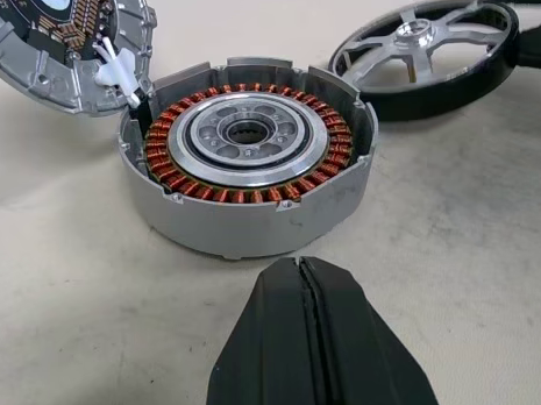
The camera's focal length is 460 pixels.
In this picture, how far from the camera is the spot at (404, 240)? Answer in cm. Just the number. 16.3
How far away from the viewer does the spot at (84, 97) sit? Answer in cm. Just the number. 15.7
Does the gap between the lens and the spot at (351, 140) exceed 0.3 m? No.
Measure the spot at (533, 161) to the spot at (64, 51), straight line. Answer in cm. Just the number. 18.7
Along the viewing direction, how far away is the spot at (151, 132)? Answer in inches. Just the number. 7.0
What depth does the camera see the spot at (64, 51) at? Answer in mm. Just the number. 157
